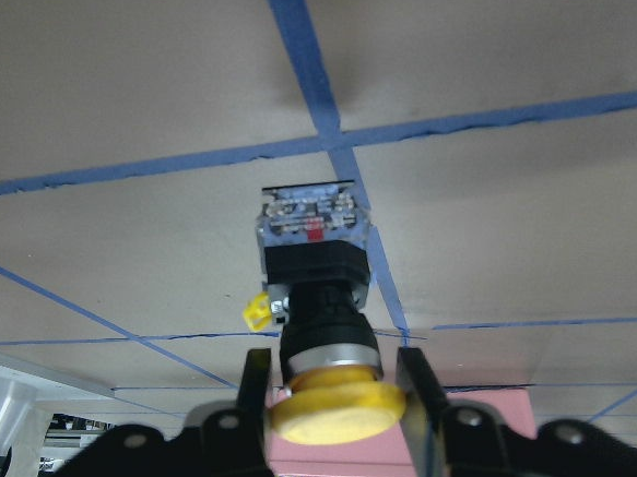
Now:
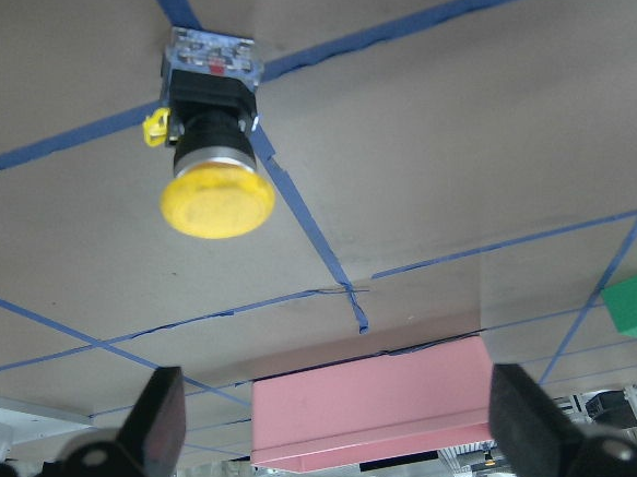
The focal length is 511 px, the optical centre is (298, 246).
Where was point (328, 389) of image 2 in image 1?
hidden
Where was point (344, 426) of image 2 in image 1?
[367, 455]
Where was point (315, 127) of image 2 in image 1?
[423, 192]
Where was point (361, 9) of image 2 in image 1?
[523, 88]
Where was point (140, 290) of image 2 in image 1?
[188, 304]
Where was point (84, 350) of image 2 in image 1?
[119, 341]
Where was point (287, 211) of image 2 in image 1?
hidden
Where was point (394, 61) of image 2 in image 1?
[541, 144]
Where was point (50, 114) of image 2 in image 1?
[135, 142]
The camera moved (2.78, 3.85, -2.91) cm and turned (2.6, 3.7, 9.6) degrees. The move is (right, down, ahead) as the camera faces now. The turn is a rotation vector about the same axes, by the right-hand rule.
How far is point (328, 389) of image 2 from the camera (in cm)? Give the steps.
Match in image 1: hidden, so can't triangulate
Depth ~ 63.3 cm
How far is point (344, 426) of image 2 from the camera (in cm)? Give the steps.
Match in image 1: (367, 455)
Lens distortion: small
Without the rotation = (367, 455) rotated by (-2.6, -3.7, -9.6) degrees = (371, 469)
Parallax in y = 469 - 426 = 43 px
Pixels from centre = 469 - 246 = 223 px
Depth = (focal length * move down - pixels from centre * move ahead) / parallax = (511 * 3.85 - 223 * (-2.91)) / 43 = (1967.35 - (-648.93)) / 43 = 2616.28 / 43 = 60.8 cm
